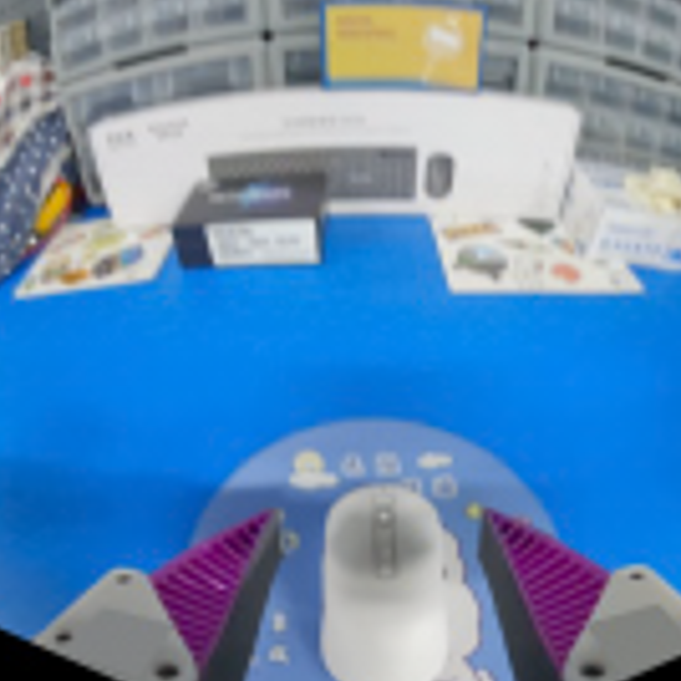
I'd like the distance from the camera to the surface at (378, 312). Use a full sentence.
Measured from the camera, the surface at (378, 312) is 36.4 centimeters away.
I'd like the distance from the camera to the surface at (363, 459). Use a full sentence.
Measured from the camera, the surface at (363, 459) is 26.7 centimeters away.
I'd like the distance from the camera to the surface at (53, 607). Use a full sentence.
Measured from the camera, the surface at (53, 607) is 19.5 centimeters away.
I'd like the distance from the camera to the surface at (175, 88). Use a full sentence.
Measured from the camera, the surface at (175, 88) is 42.7 centimeters away.
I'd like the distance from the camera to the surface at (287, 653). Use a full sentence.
Measured from the camera, the surface at (287, 653) is 18.5 centimeters away.
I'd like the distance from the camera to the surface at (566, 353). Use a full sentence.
Measured from the camera, the surface at (566, 353) is 32.1 centimeters away.
